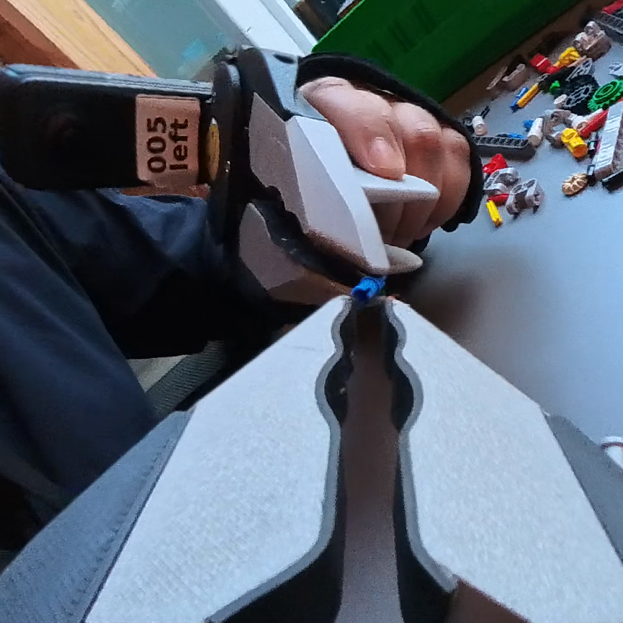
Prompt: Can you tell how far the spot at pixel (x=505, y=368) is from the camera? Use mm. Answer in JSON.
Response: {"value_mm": 224}

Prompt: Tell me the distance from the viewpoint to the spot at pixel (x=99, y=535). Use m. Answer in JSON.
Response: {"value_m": 0.075}

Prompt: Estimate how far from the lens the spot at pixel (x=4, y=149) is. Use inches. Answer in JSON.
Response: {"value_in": 9.5}

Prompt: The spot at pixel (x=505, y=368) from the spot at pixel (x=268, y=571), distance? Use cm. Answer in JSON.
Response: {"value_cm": 17.7}

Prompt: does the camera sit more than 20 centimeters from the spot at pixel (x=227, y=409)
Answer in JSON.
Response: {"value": false}

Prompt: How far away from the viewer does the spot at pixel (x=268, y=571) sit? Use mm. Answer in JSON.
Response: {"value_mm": 68}

